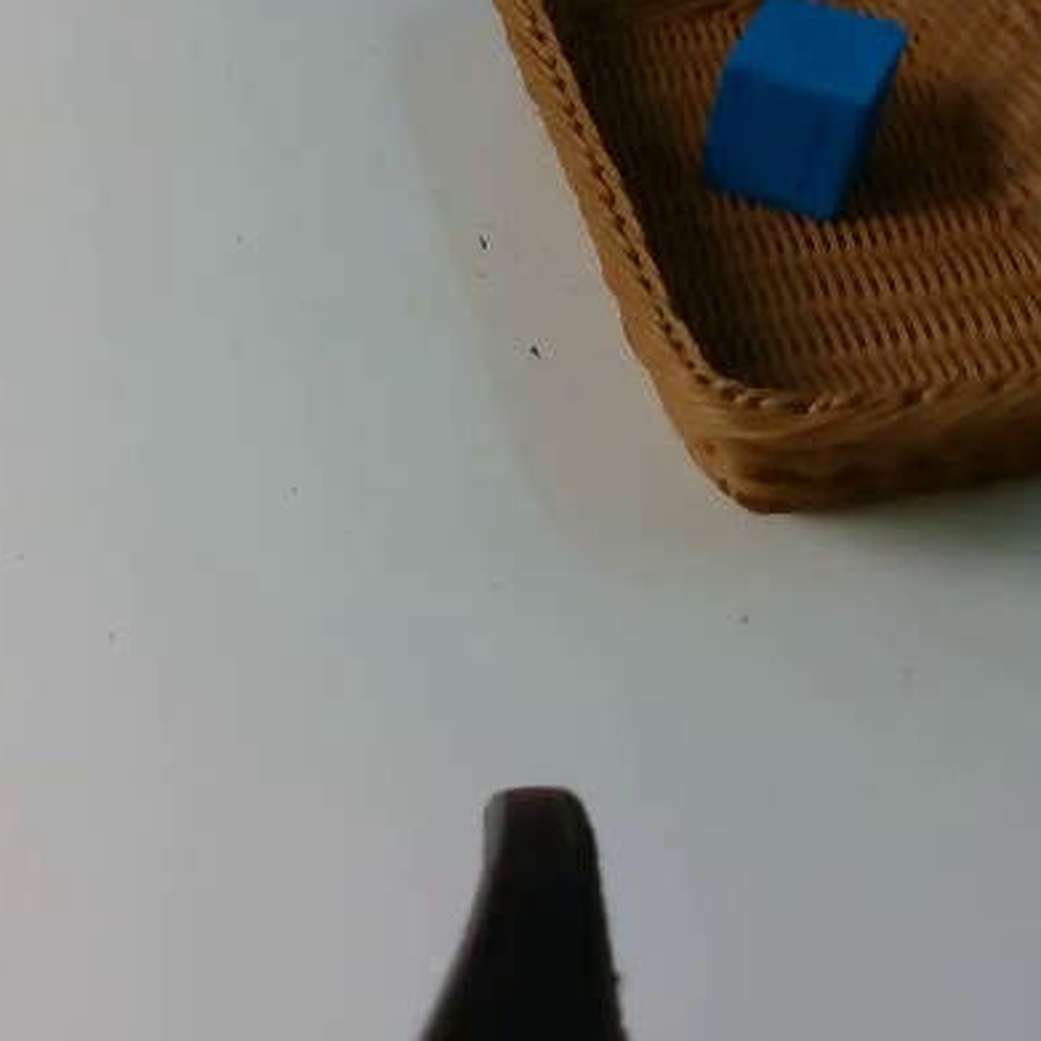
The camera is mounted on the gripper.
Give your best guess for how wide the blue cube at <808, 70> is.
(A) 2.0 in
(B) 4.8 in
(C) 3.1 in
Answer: A
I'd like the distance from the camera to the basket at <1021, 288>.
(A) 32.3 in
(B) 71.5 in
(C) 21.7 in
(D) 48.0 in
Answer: C
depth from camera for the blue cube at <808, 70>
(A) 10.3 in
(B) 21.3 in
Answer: B
